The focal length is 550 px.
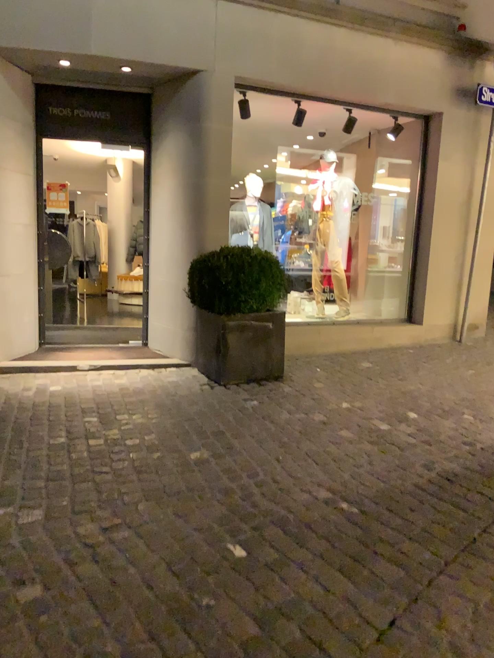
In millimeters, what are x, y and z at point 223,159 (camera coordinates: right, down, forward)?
(-199, -1457, 4891)

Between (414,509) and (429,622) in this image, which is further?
(414,509)

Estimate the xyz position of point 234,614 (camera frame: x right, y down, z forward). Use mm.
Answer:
(-40, 983, 1832)

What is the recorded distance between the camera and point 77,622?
1.77 metres

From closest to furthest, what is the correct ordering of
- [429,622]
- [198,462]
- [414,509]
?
[429,622] < [414,509] < [198,462]

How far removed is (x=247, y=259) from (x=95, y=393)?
1587 millimetres

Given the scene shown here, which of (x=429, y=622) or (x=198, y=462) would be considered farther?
(x=198, y=462)

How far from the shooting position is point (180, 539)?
7.37ft

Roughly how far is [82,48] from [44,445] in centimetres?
320

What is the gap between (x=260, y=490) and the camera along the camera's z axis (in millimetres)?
2701

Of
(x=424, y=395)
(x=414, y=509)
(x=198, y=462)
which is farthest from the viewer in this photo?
(x=424, y=395)

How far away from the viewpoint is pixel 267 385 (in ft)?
14.8

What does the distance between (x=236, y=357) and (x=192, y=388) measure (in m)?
0.44

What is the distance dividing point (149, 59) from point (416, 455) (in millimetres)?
3732

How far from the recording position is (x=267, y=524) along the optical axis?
7.84 ft

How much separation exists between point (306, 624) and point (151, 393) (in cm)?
270

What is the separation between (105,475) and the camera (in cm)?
281

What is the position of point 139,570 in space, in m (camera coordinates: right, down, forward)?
(-0.40, 0.93, 2.04)

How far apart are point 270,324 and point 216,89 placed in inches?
84.0

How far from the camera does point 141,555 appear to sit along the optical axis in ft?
7.01

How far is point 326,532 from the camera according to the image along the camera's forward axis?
92.0 inches

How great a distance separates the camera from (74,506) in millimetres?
2506
